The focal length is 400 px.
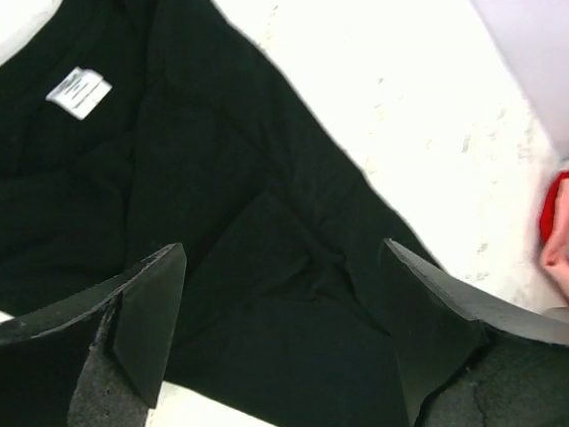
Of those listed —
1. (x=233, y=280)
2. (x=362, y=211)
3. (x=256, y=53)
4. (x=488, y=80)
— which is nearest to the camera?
(x=233, y=280)

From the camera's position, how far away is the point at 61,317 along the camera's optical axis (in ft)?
0.27

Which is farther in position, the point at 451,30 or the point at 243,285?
the point at 451,30

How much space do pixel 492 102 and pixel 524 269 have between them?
27.7cm

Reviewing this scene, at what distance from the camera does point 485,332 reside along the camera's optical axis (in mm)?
72

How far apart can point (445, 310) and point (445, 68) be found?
54.0 centimetres

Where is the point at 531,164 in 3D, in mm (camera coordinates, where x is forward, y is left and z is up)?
(689, -436, 86)

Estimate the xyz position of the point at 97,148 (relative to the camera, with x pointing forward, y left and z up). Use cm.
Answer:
(26.2, 12.6, 4.4)

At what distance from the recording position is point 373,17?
0.45 meters

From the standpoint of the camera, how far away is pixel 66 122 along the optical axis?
252 millimetres

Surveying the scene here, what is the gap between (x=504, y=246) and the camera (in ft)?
2.00

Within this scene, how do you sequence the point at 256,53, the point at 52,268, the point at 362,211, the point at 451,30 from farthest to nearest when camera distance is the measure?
the point at 451,30 > the point at 362,211 > the point at 256,53 > the point at 52,268

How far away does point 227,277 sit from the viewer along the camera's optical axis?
319 millimetres

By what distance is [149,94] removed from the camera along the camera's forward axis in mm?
287

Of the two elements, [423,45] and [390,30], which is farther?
[423,45]

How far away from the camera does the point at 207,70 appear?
0.32 meters

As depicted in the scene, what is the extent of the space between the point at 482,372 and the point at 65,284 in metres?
0.24

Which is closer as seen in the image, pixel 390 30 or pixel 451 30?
pixel 390 30

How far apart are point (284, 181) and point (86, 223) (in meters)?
0.17

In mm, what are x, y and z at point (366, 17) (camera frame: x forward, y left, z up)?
(446, -94, 225)

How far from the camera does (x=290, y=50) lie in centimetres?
37.7

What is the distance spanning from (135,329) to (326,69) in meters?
0.36

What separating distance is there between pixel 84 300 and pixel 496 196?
636mm
